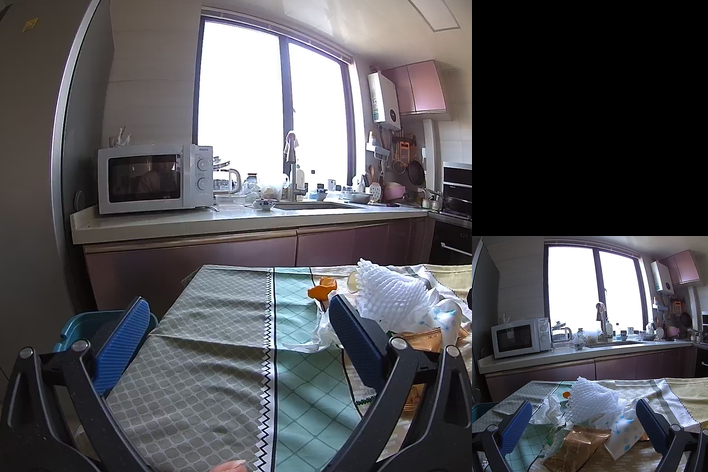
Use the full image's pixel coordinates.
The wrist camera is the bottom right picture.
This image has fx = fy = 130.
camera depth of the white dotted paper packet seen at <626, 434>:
17 cm.
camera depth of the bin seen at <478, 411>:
38 cm.
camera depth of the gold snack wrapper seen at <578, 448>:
16 cm.
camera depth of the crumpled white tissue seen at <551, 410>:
26 cm.
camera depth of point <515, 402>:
36 cm.
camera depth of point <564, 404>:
36 cm.
